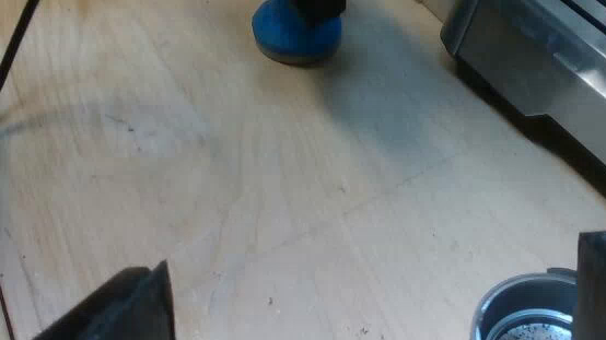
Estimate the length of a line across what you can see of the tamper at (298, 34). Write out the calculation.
Physical span ≈ 4.9 cm
Opposite edges: (256, 11), (333, 53)
Span in pixels = √((333 - 256)² + (53 - 11)²) = 88 px
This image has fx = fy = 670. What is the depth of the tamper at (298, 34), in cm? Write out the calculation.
Distance from the camera = focal length · physical span / span in pixels = 670 · 4.9 / 88 = 37.3 cm
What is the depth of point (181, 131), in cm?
33.6
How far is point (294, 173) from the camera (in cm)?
32.2
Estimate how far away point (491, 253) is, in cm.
29.5
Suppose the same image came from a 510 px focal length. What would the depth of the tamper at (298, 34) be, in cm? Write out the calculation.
Distance from the camera = focal length · physical span / span in pixels = 510 · 4.9 / 88 = 28.4 cm
